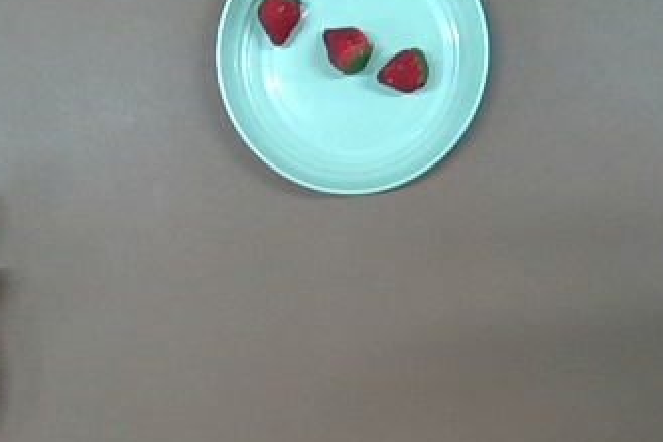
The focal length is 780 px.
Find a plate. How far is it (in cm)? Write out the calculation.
Location: (335, 132)
Endpoints: (216, 52), (488, 52)
Apparent size = 488 - 216 = 272 px
Physical size ≈ 19.9 cm
Depth = focal length · physical size / apparent size = 780 · 19.9 / 272 = 57.1 cm
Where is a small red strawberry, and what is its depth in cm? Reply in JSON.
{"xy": [279, 9], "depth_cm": 55.7}
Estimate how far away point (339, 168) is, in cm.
59.5
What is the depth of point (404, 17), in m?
0.581
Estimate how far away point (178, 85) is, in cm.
60.0
